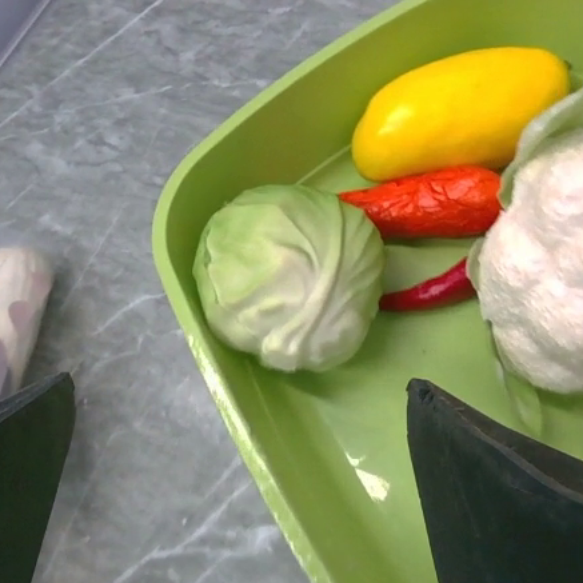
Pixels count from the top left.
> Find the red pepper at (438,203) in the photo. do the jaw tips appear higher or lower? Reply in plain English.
In the photo, the jaw tips appear lower than the red pepper at (438,203).
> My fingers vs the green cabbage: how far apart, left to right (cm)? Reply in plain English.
From here, 1.9 centimetres to the right.
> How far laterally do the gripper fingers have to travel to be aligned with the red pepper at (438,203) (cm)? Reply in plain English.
Maybe 10.1 centimetres to the right.
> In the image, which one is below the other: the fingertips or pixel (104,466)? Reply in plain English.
Pixel (104,466) appears below the fingertips in the image.
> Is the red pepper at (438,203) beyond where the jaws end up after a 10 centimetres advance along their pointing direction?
Yes.
